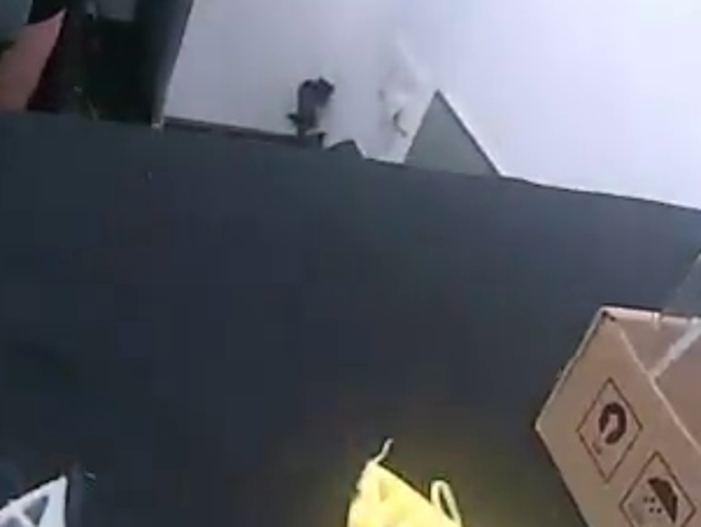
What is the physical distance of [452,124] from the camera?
5.606ft

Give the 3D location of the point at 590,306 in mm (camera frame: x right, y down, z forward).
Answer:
(103, 19, 479)

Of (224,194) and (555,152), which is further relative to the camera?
(555,152)

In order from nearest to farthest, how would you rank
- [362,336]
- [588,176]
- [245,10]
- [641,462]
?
[641,462], [362,336], [588,176], [245,10]

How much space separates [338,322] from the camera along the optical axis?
407 mm

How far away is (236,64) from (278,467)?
1.95 metres

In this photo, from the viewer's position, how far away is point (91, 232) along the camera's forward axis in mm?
403

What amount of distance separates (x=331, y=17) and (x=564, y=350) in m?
1.78

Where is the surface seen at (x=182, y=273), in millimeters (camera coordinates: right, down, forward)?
(-64, 4, 400)

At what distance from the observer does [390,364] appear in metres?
0.39

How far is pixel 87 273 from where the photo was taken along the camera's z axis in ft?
1.25

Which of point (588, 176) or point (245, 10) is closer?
point (588, 176)

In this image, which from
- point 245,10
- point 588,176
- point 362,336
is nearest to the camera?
point 362,336

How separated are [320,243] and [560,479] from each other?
14.3cm

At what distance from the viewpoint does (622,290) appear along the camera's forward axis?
1.637 feet

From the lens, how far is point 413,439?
14.22 inches

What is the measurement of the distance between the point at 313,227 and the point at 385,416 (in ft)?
0.39

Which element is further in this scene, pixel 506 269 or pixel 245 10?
pixel 245 10

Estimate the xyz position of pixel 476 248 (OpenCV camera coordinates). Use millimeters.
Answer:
(56, -6, 490)

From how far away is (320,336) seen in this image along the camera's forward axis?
0.40m

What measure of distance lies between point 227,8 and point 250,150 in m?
1.72

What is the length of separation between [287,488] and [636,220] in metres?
0.31

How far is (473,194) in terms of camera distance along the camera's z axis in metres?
0.54
